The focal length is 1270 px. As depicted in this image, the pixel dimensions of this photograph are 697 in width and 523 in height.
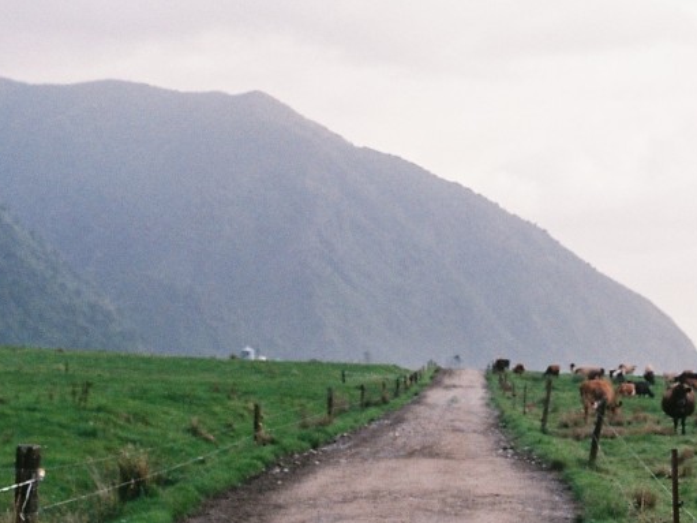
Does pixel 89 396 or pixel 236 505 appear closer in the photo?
pixel 236 505

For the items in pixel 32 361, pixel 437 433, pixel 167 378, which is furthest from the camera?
pixel 32 361

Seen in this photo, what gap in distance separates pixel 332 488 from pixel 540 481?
4531 mm

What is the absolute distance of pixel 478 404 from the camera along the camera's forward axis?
54452mm

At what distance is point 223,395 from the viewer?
46253mm

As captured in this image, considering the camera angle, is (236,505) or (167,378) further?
(167,378)

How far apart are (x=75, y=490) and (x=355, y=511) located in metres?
4.76

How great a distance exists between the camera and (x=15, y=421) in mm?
31563

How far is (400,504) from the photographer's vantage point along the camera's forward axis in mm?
22303

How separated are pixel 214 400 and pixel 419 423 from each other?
7127 mm

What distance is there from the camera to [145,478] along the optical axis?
21.5 metres

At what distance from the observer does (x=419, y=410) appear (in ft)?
161

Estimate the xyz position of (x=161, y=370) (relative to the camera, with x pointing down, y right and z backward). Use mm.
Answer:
(6308, -10821, -75377)

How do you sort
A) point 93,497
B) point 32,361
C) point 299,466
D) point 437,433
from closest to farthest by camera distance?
point 93,497 < point 299,466 < point 437,433 < point 32,361

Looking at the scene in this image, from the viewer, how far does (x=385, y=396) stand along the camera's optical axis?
2186 inches

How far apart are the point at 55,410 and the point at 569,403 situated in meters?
28.2

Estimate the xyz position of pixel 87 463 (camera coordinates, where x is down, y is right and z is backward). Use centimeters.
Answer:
(369, -477, -2400)

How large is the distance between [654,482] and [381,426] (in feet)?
52.9

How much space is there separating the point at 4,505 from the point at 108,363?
6032 cm

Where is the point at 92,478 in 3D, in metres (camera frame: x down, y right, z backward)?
(3.70, -4.37, -22.39)

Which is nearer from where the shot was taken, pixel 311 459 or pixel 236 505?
pixel 236 505

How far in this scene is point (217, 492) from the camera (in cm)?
2341

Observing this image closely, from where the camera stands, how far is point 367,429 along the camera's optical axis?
39.1 metres
